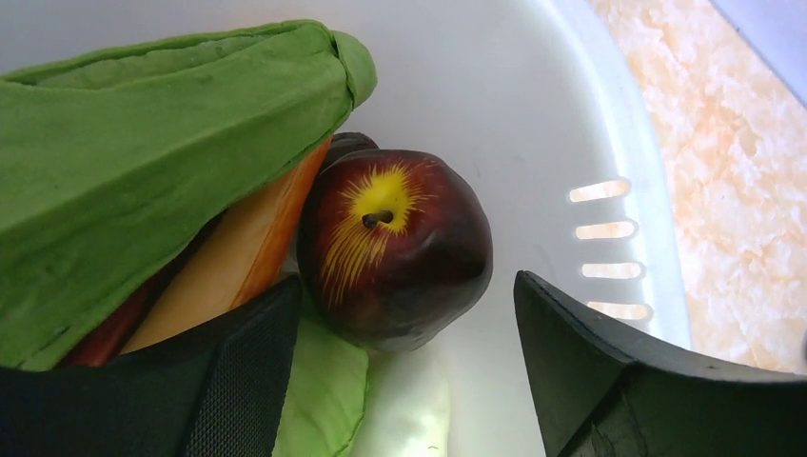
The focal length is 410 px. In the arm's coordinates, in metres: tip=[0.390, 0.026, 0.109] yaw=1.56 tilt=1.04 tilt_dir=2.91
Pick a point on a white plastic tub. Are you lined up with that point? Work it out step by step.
White plastic tub: at (508, 94)
Going straight down, the gripper lands at: (410, 282)
Error right in the picture: about 0.104 m
Error up in the picture: about 0.128 m
Picture right, in the arm's axes = (cos(yaw), sin(yaw)) = (cos(1.56), sin(1.56)) = (0.011, 1.000)
Picture up, in the arm's axes = (-sin(yaw), cos(yaw)) = (-1.000, 0.011)
Move = error right * picture right + error up * picture up = 0.104 * (0.011, 1.000) + 0.128 * (-1.000, 0.011) = (-0.127, 0.105) m
Goal = tip + move = (0.390, 0.026) + (-0.127, 0.105) = (0.263, 0.131) m
Length of the move = sqrt((-0.127)^2 + 0.105^2) = 0.165 m
Lined up (within 0.02 m)? 0.165 >= 0.02, so no
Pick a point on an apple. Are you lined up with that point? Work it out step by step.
Apple: at (396, 243)
Going straight down, the gripper lands at: (410, 282)
Error right in the picture: about -0.012 m
Error up in the picture: about 0.012 m
Picture right, in the arm's axes = (cos(yaw), sin(yaw)) = (cos(1.56), sin(1.56)) = (0.011, 1.000)
Picture up, in the arm's axes = (-sin(yaw), cos(yaw)) = (-1.000, 0.011)
Move = error right * picture right + error up * picture up = -0.012 * (0.011, 1.000) + 0.012 * (-1.000, 0.011) = (-0.012, -0.012) m
Goal = tip + move = (0.390, 0.026) + (-0.012, -0.012) = (0.378, 0.014) m
Length of the move = sqrt((-0.012)^2 + (-0.012)^2) = 0.017 m
Lined up (within 0.02 m)? 0.017 < 0.02, so yes
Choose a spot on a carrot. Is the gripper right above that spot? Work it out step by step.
Carrot: at (230, 270)
Going straight down, the gripper lands at: (410, 282)
Error right in the picture: about -0.059 m
Error up in the picture: about 0.003 m
Picture right, in the arm's axes = (cos(yaw), sin(yaw)) = (cos(1.56), sin(1.56)) = (0.011, 1.000)
Picture up, in the arm's axes = (-sin(yaw), cos(yaw)) = (-1.000, 0.011)
Move = error right * picture right + error up * picture up = -0.059 * (0.011, 1.000) + 0.003 * (-1.000, 0.011) = (-0.004, -0.059) m
Goal = tip + move = (0.390, 0.026) + (-0.004, -0.059) = (0.386, -0.033) m
Length of the move = sqrt((-0.004)^2 + (-0.059)^2) = 0.059 m
Lined up (within 0.02 m)? 0.059 >= 0.02, so no
